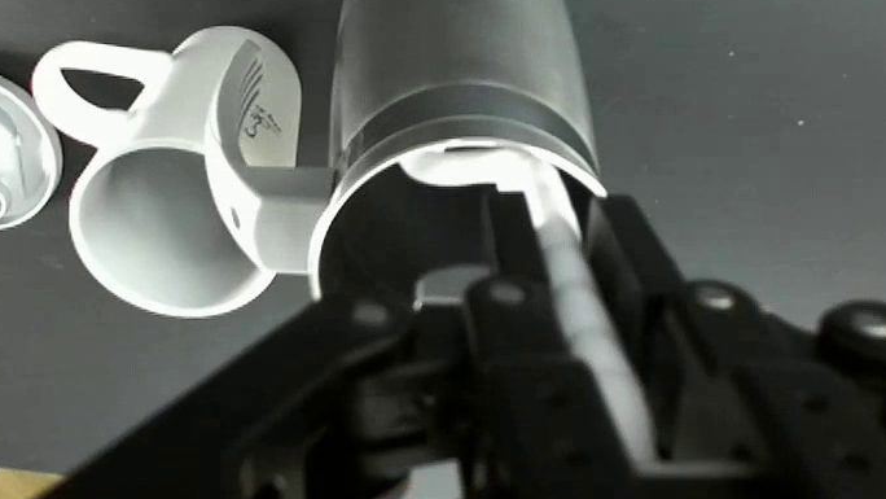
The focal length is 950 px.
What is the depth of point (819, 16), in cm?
45.3
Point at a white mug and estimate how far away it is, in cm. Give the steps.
Pixel: (159, 224)
Opposite edges: (71, 198), (298, 137)
Apparent size = √((298 − 71)² + (198 − 137)²) = 235 px
True size ≈ 9.7 cm
Distance = focal length × true size ÷ apparent size = 950 × 9.7 ÷ 235 = 39.2 cm
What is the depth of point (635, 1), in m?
0.45
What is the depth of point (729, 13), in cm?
45.3
